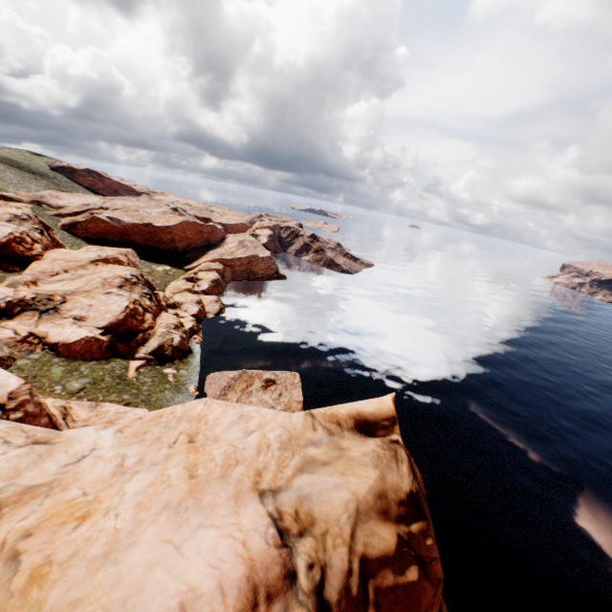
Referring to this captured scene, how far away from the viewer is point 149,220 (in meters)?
79.5

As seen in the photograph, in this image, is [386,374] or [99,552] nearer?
[99,552]

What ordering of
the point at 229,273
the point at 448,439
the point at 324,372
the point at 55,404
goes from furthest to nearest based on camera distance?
1. the point at 229,273
2. the point at 324,372
3. the point at 448,439
4. the point at 55,404

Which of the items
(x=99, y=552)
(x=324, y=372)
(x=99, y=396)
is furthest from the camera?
(x=324, y=372)

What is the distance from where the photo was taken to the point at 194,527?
7.74 meters

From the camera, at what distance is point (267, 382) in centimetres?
4219

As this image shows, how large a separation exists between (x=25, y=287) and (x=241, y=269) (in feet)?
146

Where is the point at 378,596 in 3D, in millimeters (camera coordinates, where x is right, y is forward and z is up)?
(1974, 8367, -7936)

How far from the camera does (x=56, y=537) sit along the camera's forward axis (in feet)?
21.7

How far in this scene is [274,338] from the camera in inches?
2233

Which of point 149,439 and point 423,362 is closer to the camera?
point 149,439

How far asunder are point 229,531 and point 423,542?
6.49 metres

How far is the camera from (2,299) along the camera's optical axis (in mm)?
36844

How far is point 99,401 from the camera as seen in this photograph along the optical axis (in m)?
32.3

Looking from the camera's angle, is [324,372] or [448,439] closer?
[448,439]

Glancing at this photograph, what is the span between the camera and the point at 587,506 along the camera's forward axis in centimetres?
3506

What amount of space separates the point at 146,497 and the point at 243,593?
355 centimetres

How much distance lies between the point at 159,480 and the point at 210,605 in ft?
11.9

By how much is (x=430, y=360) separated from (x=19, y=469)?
61976 mm

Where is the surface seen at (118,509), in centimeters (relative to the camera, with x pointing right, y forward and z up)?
(-481, 783, -520)

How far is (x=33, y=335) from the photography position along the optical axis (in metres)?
35.1

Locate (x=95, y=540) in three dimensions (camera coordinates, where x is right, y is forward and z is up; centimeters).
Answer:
(-472, 685, -525)

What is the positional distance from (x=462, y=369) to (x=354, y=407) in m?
54.6
